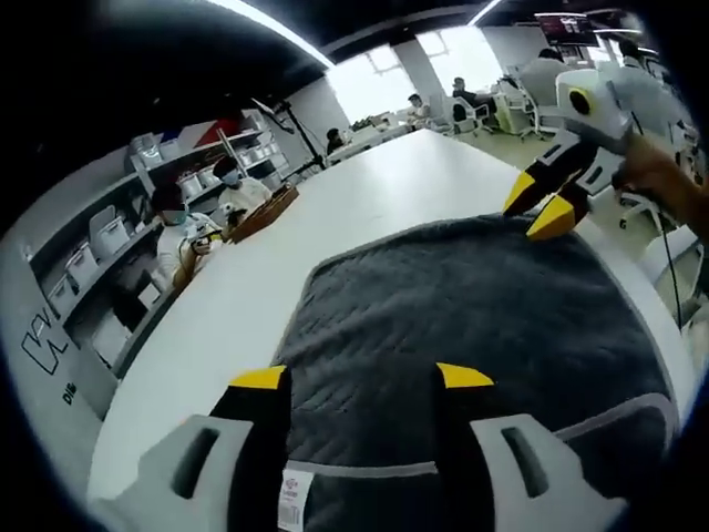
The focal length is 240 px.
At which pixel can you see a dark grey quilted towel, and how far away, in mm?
(476, 299), 181 mm

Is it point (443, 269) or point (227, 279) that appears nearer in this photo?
point (443, 269)

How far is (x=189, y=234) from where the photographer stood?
1.231 meters

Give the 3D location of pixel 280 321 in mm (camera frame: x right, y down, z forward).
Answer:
(-104, 76, 293)

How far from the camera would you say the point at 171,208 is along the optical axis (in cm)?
119.9

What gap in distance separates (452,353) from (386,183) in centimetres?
51.7

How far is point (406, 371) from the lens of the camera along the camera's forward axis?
0.160 meters

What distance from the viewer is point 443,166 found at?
0.502m

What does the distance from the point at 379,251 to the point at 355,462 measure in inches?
10.16

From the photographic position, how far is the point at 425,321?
0.191m

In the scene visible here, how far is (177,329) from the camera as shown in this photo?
1.582 feet

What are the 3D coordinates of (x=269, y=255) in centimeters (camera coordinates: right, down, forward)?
(-22.2, -2.4, 55.1)

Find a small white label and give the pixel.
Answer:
(290, 499)

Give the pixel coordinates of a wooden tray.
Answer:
(266, 205)

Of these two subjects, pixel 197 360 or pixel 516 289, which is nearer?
pixel 516 289

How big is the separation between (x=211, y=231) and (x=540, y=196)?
1654 millimetres

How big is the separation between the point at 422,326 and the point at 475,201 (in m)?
0.229

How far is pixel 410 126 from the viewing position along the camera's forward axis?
9.394ft

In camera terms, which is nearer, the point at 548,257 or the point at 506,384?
the point at 506,384

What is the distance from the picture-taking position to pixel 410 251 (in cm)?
28.6

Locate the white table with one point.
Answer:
[366,188]
